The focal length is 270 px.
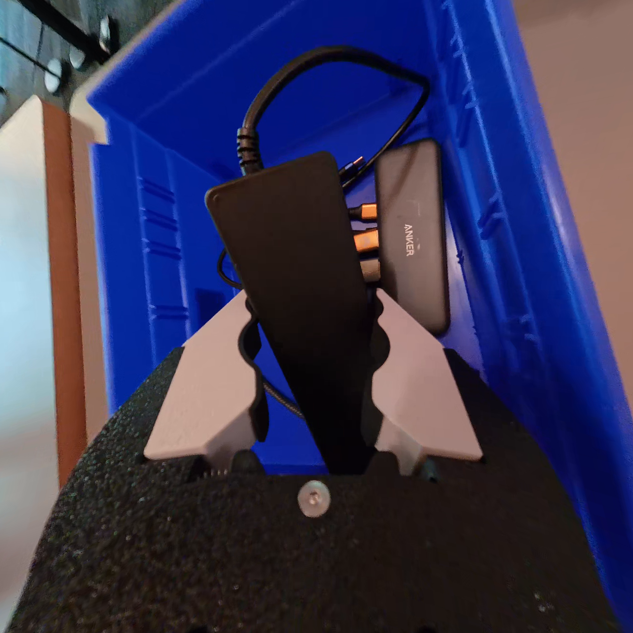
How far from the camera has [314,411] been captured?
12.6 cm

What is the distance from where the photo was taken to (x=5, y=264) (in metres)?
0.398

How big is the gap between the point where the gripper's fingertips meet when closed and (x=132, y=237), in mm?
131

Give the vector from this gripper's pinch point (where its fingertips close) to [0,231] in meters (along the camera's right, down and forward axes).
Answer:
(-0.484, -0.116, 0.255)

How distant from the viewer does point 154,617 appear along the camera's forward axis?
37 millimetres

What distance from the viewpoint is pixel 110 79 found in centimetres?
16.2

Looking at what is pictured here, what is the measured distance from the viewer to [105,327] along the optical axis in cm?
15.6

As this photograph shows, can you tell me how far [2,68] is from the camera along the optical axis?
2306 mm

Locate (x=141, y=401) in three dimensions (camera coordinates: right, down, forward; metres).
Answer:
(-0.048, 0.023, 0.073)

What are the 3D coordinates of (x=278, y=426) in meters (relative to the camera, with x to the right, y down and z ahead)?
(-0.032, 0.092, 0.222)

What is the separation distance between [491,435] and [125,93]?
261 millimetres

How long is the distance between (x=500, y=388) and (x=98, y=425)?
0.423 meters

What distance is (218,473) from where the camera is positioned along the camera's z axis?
2.61 inches

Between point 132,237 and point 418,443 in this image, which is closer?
point 418,443

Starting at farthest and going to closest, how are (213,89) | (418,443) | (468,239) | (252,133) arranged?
(213,89) > (468,239) > (252,133) > (418,443)

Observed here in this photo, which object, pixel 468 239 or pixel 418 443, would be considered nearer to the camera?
pixel 418 443

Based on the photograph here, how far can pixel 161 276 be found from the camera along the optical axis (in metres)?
0.189

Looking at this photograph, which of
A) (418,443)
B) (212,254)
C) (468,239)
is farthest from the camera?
(212,254)

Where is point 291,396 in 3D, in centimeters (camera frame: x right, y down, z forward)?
(-2.0, 6.7, 22.0)

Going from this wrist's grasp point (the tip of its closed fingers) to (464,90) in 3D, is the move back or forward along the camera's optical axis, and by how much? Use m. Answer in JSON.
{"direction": "back", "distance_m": 0.043}

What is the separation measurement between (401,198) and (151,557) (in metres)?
0.186

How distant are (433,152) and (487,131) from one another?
6.5 cm

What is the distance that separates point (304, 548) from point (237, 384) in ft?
0.145

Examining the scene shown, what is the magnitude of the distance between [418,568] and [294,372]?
3.26 inches

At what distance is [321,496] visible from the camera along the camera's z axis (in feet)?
0.170

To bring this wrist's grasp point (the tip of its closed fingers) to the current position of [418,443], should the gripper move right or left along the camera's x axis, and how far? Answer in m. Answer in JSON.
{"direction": "right", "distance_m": 0.024}
